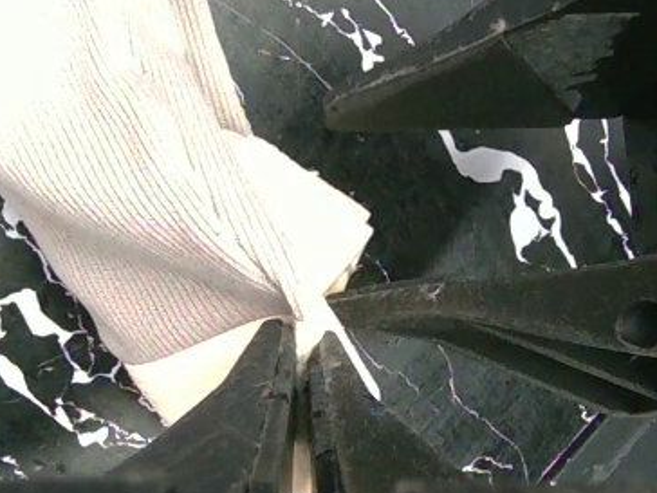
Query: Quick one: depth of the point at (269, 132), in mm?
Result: 223mm
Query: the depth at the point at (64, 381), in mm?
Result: 203mm
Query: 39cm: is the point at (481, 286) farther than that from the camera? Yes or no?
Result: No
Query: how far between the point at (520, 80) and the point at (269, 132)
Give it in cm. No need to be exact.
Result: 7cm
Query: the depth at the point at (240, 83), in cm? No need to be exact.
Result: 22cm
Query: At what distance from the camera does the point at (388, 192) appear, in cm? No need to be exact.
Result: 24cm
